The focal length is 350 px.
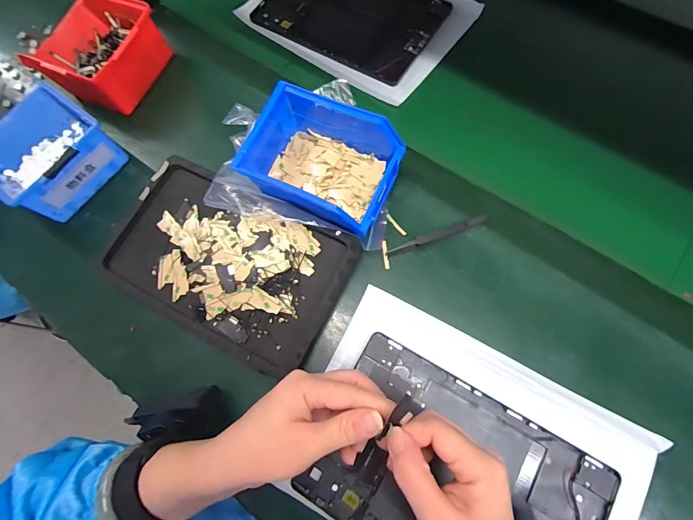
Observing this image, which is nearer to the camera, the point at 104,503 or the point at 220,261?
the point at 104,503

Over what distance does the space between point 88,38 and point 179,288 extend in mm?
467

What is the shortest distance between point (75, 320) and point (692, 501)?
61.2cm

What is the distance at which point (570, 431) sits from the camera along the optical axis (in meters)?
0.311

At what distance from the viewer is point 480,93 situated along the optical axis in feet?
1.441

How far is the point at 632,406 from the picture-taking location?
32.0 centimetres

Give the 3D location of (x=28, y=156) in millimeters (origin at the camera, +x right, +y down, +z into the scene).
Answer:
(-454, -148, 501)

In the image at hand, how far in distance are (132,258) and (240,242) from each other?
13.3 cm

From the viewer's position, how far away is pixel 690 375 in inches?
12.67

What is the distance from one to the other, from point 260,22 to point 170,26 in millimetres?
129

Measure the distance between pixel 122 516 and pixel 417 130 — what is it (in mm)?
451

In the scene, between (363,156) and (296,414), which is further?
(363,156)

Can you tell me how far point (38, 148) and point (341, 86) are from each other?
451 mm

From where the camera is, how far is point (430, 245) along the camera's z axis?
14.77 inches

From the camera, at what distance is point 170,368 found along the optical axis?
0.361 meters

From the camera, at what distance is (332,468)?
31.7 centimetres

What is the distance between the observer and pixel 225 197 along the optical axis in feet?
1.259

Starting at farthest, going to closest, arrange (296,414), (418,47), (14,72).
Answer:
(14,72) > (418,47) > (296,414)

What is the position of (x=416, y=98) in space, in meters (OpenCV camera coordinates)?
(0.088, -0.202, 0.441)

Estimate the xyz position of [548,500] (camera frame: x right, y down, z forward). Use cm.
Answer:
(17.1, 20.4, 29.9)

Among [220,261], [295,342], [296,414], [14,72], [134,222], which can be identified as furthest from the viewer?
[14,72]

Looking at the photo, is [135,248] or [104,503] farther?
[135,248]

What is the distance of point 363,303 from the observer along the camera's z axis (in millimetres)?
360
